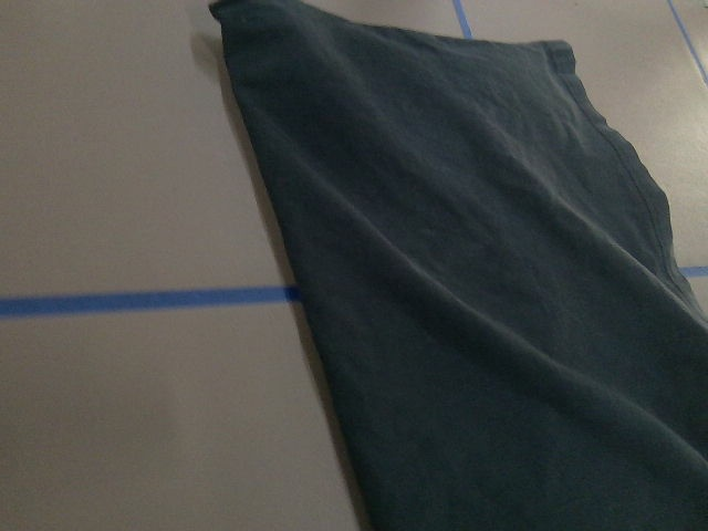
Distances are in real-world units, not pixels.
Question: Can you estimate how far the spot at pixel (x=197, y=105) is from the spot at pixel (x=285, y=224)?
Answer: 92 millimetres

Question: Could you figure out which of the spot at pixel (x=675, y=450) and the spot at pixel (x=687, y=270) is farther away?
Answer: the spot at pixel (x=687, y=270)

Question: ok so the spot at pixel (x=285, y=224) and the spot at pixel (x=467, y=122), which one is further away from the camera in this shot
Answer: the spot at pixel (x=467, y=122)

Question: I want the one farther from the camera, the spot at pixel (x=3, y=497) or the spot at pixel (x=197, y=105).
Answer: the spot at pixel (x=197, y=105)

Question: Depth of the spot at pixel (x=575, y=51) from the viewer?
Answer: 532 millimetres

